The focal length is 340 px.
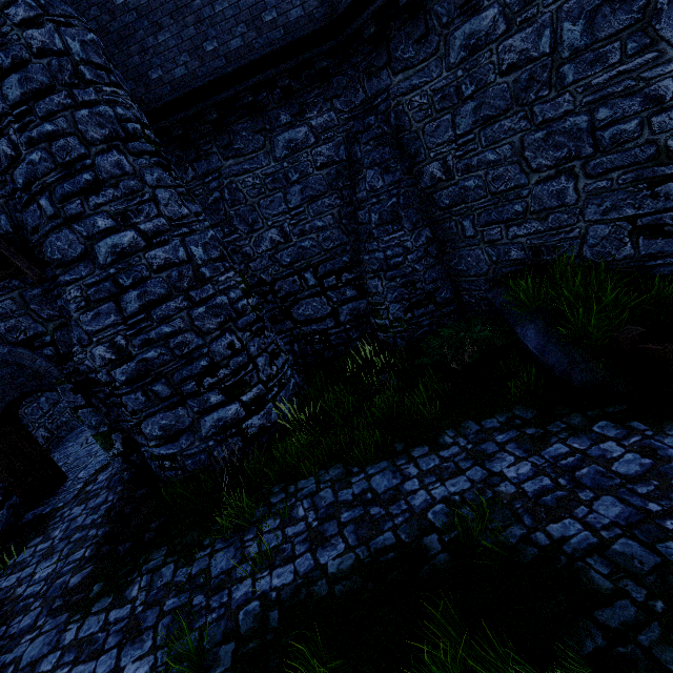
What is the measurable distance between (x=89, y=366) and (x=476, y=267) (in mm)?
9542

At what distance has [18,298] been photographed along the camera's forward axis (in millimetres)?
7203

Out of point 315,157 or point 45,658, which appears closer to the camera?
point 45,658

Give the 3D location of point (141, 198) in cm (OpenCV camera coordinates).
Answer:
(-394, -279, 680)

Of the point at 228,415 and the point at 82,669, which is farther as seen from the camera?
the point at 228,415

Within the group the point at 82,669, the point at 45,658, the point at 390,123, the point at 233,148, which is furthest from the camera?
the point at 233,148

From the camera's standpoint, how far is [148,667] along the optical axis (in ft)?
13.6

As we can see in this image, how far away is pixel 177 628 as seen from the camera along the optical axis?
4133 mm

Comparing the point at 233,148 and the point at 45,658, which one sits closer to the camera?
the point at 45,658

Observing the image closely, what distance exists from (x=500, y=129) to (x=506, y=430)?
604 centimetres

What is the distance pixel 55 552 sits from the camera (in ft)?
22.7

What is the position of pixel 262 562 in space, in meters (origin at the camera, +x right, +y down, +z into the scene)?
(-1.08, 3.29, 4.91)

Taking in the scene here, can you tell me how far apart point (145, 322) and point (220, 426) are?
2.76m

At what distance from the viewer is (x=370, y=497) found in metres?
5.30

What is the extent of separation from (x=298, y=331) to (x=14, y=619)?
8356mm

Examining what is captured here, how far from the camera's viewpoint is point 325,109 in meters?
8.73

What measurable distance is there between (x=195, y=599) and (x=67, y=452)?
10.2 m

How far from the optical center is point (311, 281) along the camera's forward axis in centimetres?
1037

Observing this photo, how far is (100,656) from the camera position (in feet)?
14.6

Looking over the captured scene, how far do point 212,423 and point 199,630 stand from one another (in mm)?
4013

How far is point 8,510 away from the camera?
843cm

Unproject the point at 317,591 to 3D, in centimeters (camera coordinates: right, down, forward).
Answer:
(-25, 323, 426)

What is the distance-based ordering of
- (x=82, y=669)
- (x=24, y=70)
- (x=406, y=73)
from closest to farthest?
(x=82, y=669)
(x=24, y=70)
(x=406, y=73)
